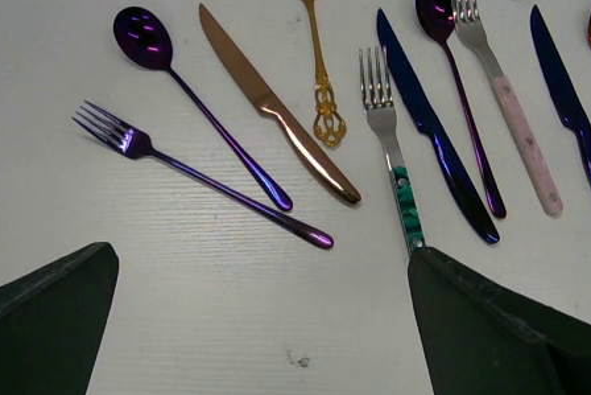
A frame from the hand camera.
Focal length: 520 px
If you nudge a selection box from the dark blue knife near (569,108) to the copper knife near (255,89) on this image using arrow keys, do you press left or right? Answer: left
To shift a zoomed-in viewing window from the copper knife near (255,89) over to the dark blue knife near (569,108), would the window move left or right? Answer: right
